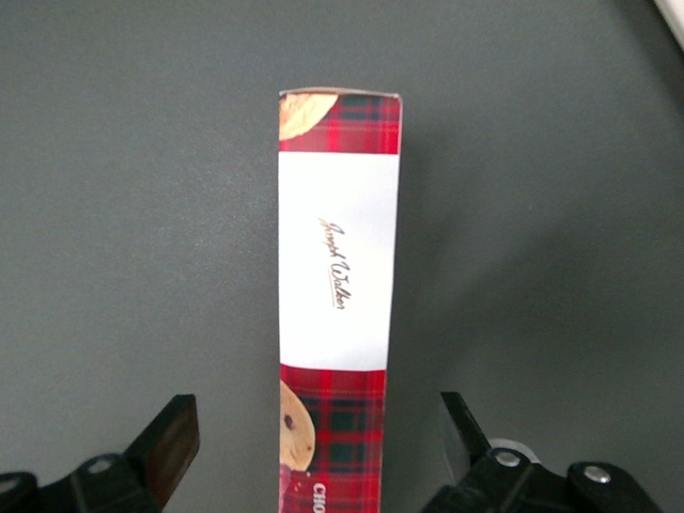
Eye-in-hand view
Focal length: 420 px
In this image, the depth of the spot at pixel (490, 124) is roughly 0.21 m.
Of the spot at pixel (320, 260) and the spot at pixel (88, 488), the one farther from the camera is the spot at pixel (320, 260).
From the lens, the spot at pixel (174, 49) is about 0.21 m away.
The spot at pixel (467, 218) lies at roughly 0.22 m from the camera.
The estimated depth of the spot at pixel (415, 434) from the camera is 0.23 m.
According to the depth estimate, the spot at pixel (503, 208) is 0.21 m from the camera.
